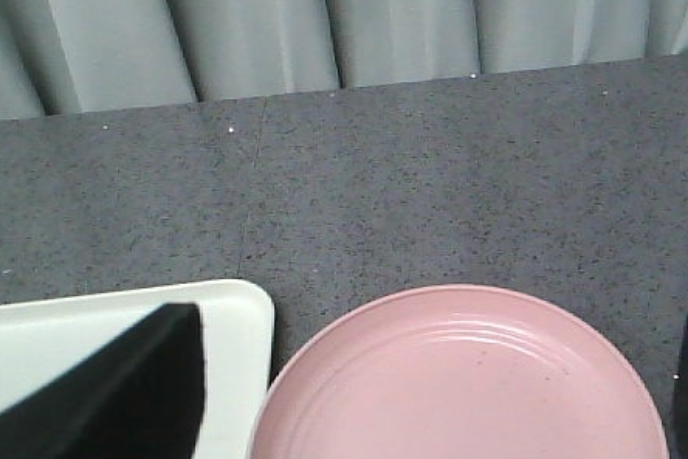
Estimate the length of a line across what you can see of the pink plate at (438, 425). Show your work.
True size: about 19.7 cm
Endpoints: (256, 425), (660, 425)
Size in the image = 660 - 256 = 404 px
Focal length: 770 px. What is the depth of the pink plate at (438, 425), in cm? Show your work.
Depth = focal length * true size / size in the image = 770 * 19.7 / 404 = 37.5 cm
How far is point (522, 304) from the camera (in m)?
0.439
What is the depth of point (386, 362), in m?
0.429
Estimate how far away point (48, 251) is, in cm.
53.8
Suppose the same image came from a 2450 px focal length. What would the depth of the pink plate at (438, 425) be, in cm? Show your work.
Depth = focal length * true size / size in the image = 2450 * 19.7 / 404 = 119.5 cm
